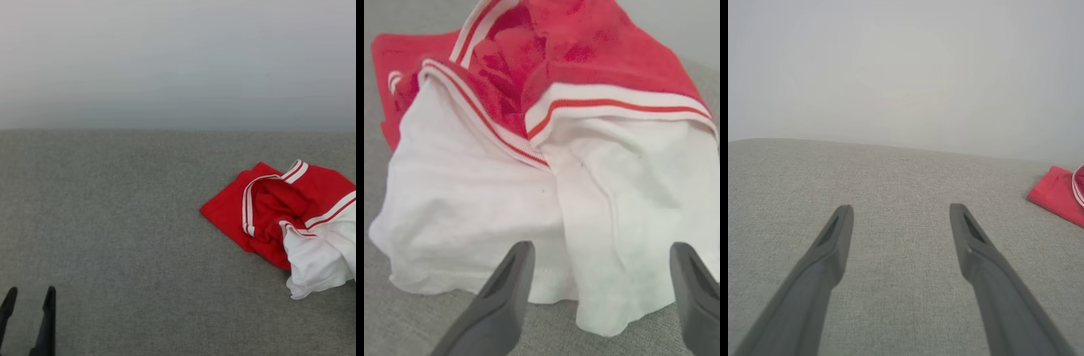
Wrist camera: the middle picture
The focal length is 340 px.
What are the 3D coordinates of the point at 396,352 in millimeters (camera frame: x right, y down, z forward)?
(-67, 80, 162)

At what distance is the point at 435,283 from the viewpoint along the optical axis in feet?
0.564

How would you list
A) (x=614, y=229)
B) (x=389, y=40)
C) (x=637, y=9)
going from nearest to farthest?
(x=614, y=229) → (x=389, y=40) → (x=637, y=9)

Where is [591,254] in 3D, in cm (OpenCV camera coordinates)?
(2.2, 3.4, 15.0)

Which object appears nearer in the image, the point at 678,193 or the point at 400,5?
the point at 678,193

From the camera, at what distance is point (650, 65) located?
18.5 cm

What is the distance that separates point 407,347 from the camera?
0.163 metres

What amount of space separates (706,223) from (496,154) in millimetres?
114

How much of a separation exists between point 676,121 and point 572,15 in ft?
0.247

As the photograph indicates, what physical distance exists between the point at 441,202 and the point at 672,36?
480 millimetres

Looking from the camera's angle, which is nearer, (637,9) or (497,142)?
(497,142)

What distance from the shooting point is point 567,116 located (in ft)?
0.555

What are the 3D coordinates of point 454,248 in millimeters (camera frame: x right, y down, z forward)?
(-38, 31, 156)

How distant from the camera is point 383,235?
0.524 feet

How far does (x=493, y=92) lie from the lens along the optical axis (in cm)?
19.8

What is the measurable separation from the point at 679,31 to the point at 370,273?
50.0 centimetres

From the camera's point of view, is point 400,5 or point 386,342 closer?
point 386,342

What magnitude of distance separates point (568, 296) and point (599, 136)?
0.270ft

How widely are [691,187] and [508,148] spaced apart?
0.097 metres

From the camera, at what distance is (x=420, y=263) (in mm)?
162

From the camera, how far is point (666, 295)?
16.6 centimetres

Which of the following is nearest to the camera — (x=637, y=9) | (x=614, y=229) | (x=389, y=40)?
(x=614, y=229)

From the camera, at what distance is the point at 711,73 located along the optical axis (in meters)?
0.330
